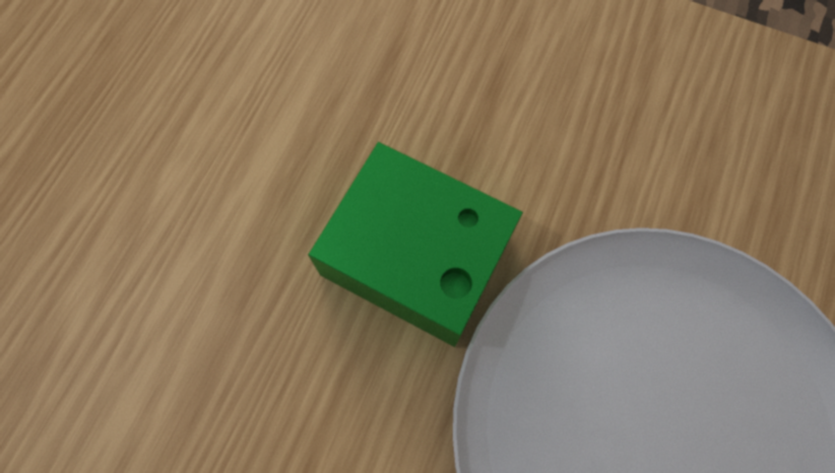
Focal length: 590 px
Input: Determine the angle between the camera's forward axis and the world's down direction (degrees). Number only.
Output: 19
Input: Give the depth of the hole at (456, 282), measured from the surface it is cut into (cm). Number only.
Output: 1.2
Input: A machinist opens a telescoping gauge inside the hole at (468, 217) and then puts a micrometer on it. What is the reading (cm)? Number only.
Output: 1.1
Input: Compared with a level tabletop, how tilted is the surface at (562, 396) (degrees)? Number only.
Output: 0
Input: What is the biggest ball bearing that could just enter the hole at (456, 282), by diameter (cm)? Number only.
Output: 1.7
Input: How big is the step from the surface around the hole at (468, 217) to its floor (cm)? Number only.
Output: 0.8
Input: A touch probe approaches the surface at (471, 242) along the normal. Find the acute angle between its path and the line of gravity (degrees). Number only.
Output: 0
